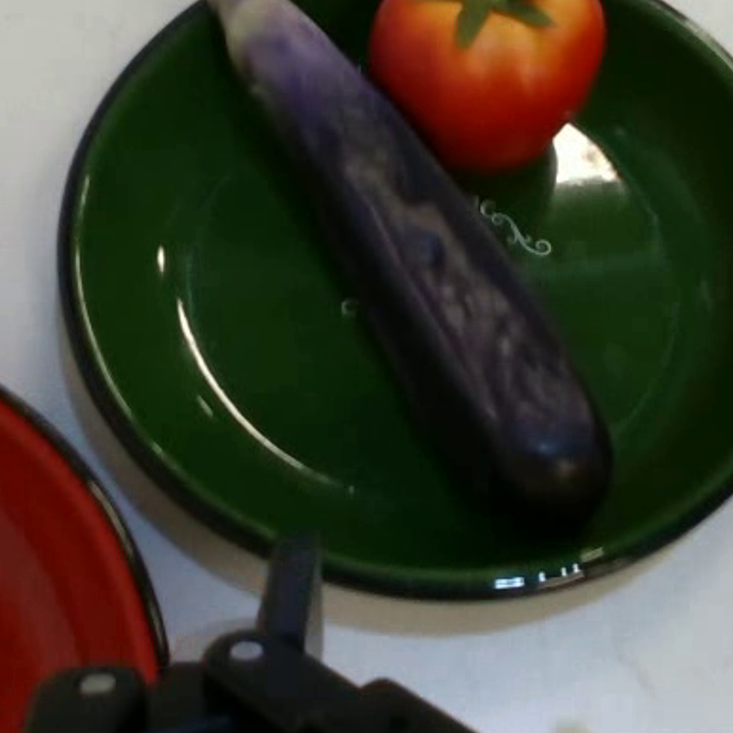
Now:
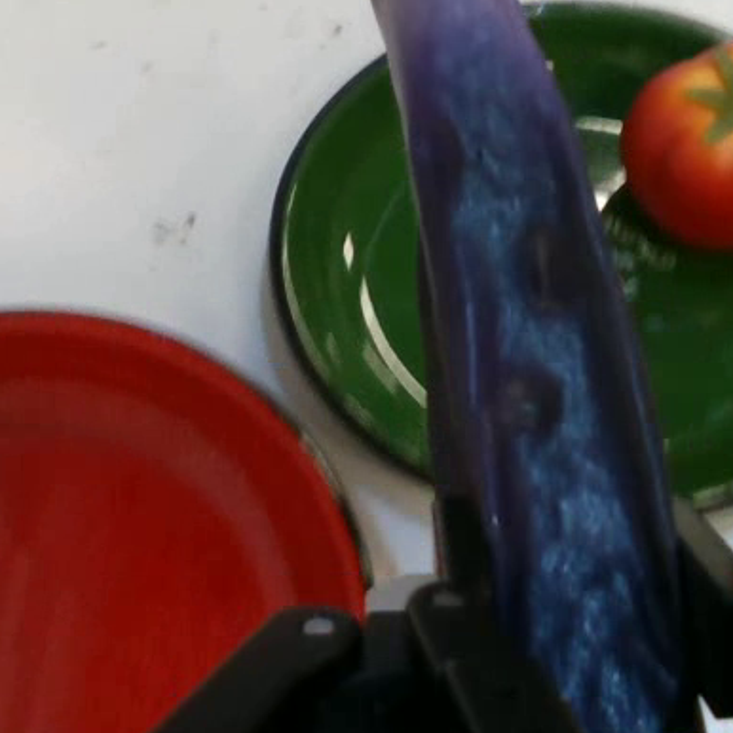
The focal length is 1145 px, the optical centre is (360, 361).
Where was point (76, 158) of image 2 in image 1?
out of view
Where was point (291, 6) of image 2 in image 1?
out of view
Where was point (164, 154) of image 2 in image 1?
out of view
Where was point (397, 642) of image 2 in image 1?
on the gripper
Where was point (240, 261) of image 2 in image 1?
[37, 249]
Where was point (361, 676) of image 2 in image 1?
moved
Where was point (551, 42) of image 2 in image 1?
out of view
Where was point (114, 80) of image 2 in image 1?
out of view
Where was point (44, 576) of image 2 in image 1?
out of view
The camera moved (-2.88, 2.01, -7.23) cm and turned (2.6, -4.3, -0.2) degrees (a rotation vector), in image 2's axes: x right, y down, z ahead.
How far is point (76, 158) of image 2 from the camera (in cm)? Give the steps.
Match in image 1: out of view, so can't triangulate
Depth ≈ 48.1 cm
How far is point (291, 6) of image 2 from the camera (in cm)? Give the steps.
Match in image 1: out of view, so can't triangulate
Depth ≈ 51.5 cm
